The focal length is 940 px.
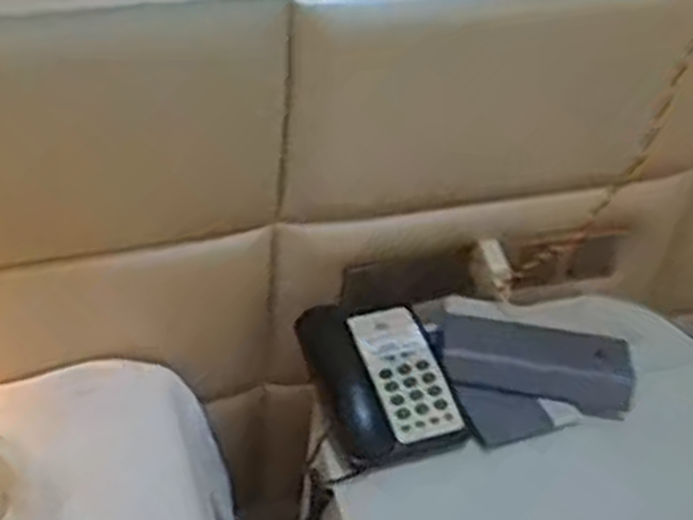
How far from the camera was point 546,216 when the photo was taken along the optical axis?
1.302 metres

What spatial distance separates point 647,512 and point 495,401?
0.203 m

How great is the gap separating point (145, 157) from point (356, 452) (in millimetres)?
390

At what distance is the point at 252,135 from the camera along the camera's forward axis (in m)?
1.020

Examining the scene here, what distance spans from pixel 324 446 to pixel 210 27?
0.465 metres

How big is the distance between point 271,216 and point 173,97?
19.0 cm

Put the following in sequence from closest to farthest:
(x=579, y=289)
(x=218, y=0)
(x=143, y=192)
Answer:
(x=218, y=0) → (x=143, y=192) → (x=579, y=289)

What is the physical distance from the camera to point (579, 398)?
109.8cm

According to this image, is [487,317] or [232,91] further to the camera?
[487,317]

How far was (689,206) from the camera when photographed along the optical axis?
1.325 meters

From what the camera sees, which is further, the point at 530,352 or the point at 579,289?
the point at 579,289

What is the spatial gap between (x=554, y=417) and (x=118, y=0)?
2.142ft

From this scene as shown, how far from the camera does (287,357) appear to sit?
128.8 centimetres

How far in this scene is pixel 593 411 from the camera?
109.3cm

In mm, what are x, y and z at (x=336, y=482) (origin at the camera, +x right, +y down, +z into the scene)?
(-10, 236, 1002)

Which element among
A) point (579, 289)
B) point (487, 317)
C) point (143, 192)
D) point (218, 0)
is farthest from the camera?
point (579, 289)

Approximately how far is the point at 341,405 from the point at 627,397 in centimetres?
33.2

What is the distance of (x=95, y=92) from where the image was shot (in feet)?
3.117

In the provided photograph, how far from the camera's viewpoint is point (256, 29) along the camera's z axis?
3.162 ft

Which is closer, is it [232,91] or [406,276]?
[232,91]

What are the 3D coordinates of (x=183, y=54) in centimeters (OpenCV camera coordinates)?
(-16.5, -20.7, 94.9)

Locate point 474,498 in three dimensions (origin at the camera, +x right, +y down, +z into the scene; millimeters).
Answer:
(140, 260, 1034)

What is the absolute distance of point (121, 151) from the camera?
993mm
